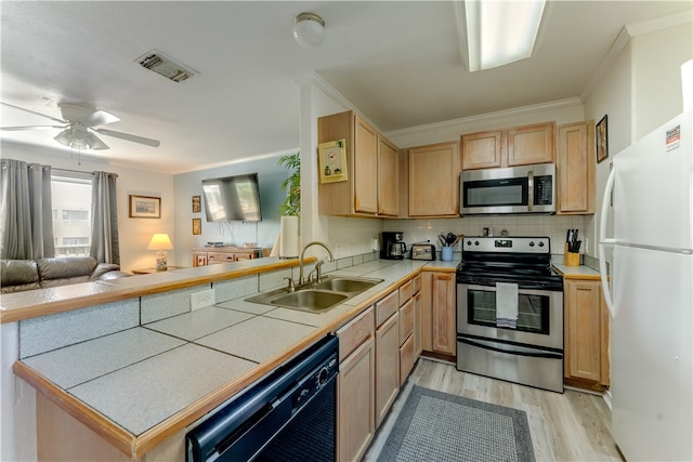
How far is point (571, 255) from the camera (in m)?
2.459
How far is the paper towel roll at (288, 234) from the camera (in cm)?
199.2
